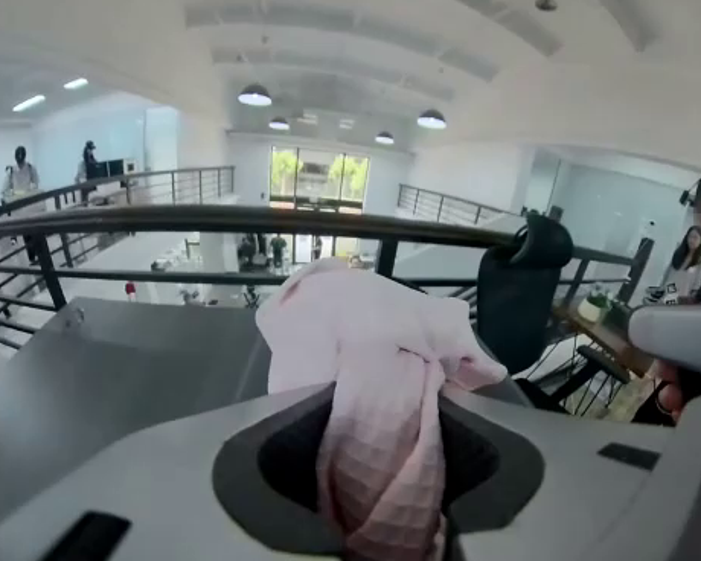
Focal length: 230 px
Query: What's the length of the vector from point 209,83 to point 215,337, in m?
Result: approximately 5.95 meters
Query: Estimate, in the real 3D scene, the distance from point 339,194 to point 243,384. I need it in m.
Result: approximately 6.81 meters
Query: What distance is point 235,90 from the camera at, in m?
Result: approximately 4.47 meters
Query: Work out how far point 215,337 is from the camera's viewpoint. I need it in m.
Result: approximately 0.55 meters
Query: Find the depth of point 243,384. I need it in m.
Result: approximately 0.44 meters
